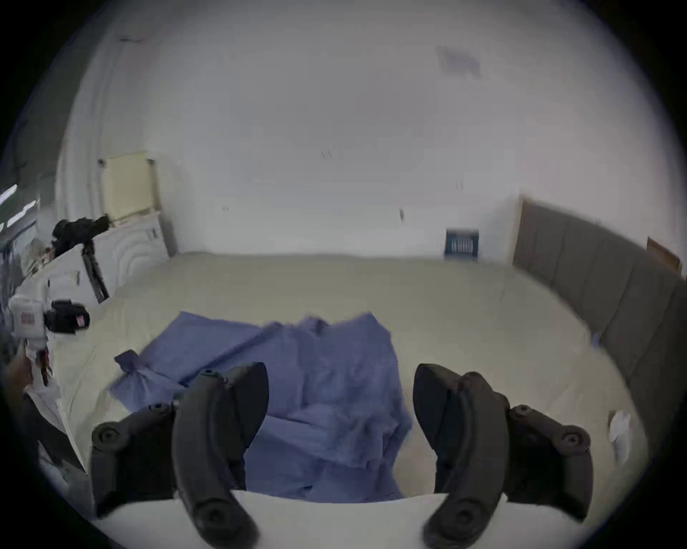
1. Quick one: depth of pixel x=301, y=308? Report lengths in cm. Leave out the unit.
54.9
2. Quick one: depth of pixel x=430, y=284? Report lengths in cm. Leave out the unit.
63.6
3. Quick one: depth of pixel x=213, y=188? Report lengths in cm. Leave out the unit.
98.7
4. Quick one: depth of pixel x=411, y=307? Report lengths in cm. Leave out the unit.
52.8
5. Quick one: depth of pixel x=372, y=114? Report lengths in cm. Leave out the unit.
71.3
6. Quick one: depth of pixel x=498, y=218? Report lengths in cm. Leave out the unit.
78.8
